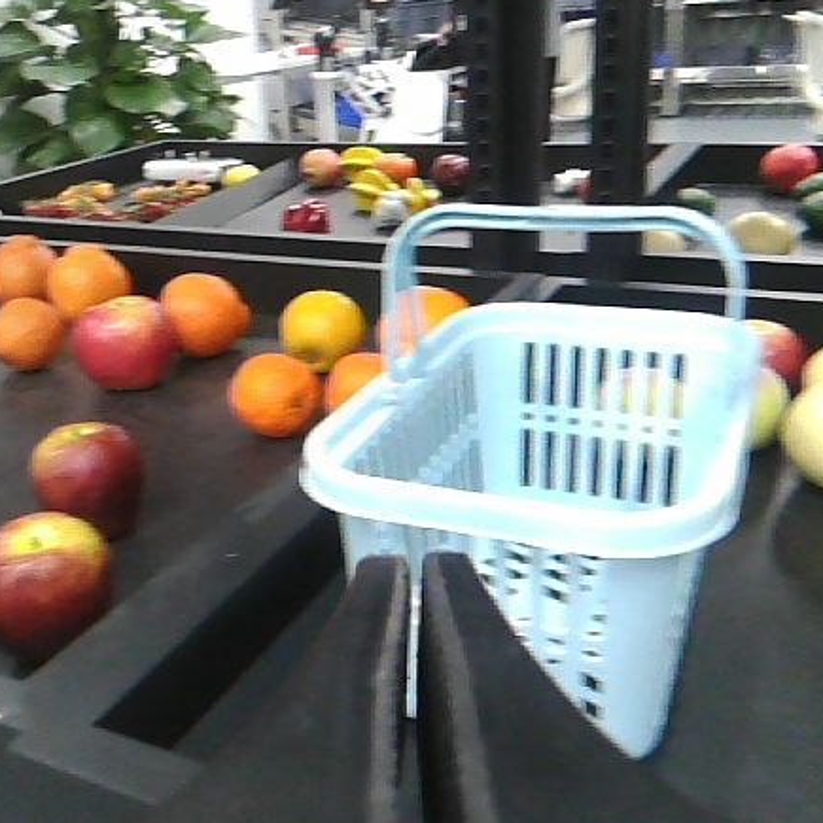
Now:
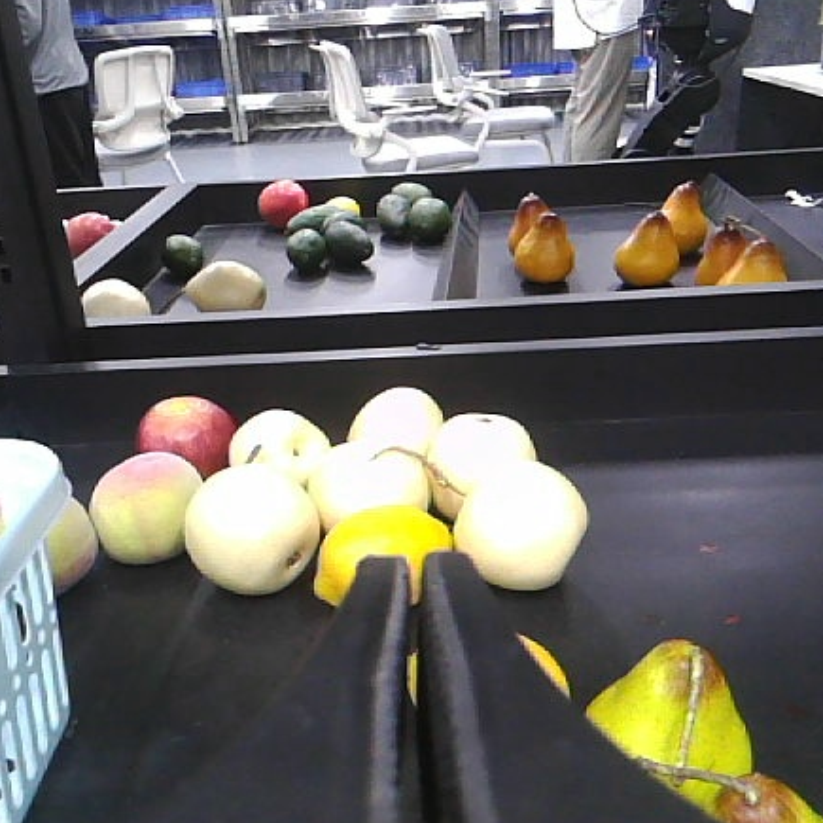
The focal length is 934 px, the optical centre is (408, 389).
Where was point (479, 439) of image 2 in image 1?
out of view
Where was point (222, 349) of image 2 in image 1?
[768, 288]
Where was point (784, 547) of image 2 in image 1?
out of view
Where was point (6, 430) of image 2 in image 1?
hidden
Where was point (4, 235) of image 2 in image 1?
[613, 166]
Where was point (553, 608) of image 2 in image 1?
out of view
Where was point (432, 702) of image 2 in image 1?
on the gripper
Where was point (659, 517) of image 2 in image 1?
out of view
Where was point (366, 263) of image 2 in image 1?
out of view
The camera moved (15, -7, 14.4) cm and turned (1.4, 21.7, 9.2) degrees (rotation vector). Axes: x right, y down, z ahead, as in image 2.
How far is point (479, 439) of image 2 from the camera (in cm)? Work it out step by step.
Match in image 1: out of view, so can't triangulate
Estimated depth: about 65.2 cm
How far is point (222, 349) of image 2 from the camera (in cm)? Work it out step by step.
Match in image 1: (768, 288)
Lens distortion: small
With the camera's turn undone = (768, 288) rotated by (-1.4, -21.7, -9.2) degrees = (382, 292)
Disparity in x = 382 - 222 = 160 px
Pixels from centre = 382 - 408 = -26 px
Depth = (focal length * move right - pixels from centre * move ahead) / disparity = (934 * 15 - (-26) * 14.4) / 160 = (14010 - (-374.4)) / 160 = 14384.4 / 160 = 89.9 cm
